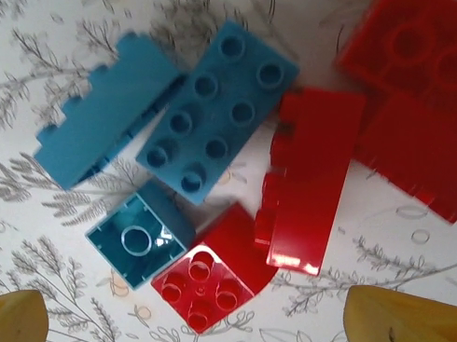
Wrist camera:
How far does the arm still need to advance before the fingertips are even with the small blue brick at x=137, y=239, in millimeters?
56
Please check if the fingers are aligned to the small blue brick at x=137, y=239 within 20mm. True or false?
false
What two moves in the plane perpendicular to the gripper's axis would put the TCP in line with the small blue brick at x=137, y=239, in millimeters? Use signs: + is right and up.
(-23, -20)
